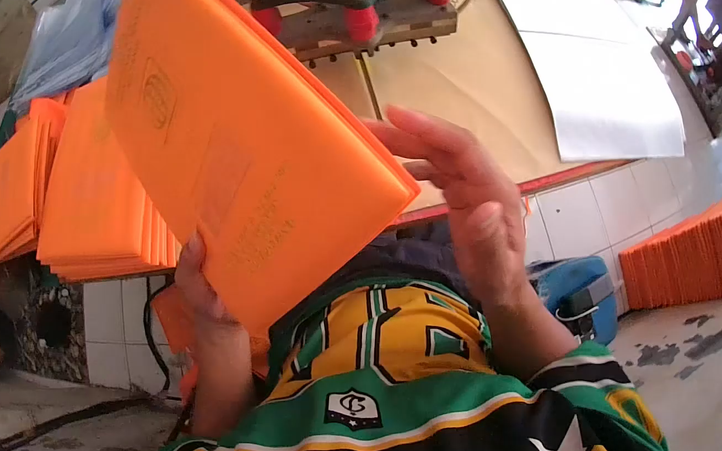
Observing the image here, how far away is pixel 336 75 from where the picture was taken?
17.92 inches

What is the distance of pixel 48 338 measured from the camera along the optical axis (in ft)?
3.869

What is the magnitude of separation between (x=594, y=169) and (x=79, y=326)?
204.9 cm

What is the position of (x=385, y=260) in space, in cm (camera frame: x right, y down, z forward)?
(3.8, 5.4, 52.1)

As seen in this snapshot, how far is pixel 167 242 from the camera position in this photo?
1.277 ft

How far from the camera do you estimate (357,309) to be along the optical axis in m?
0.406

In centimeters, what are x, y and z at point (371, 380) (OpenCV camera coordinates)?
(1.3, 15.2, 30.8)

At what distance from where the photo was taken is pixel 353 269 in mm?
530

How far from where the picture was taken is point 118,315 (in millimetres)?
1247

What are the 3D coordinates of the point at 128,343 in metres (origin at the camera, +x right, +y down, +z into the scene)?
(-1.024, 0.576, 1.210)

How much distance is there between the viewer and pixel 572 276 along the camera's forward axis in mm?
664

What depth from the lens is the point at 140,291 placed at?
123.9cm

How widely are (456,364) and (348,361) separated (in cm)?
11.4

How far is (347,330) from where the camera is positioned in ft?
1.236

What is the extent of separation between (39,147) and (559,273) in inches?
43.50
